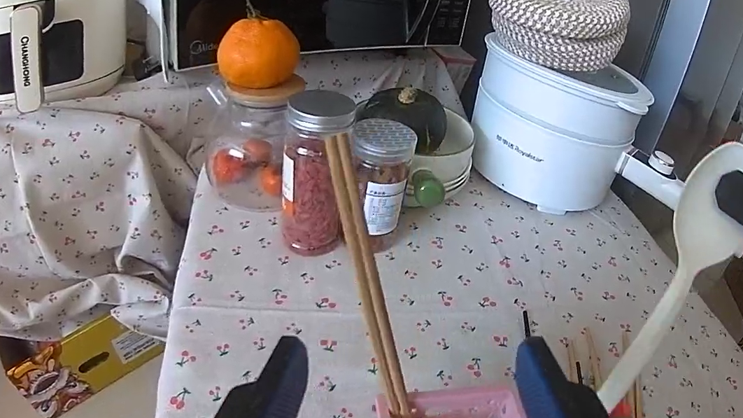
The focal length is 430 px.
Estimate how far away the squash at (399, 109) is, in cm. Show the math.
True size ≈ 9.3 cm
Edge pixels: (375, 94), (444, 136)
Size in the image = √((444 − 375)² + (136 − 94)²) = 81 px
Distance = focal length × true size ÷ size in the image = 430 × 9.3 ÷ 81 = 49.4 cm
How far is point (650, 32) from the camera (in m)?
0.549
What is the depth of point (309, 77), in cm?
56.8
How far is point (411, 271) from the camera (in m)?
0.416
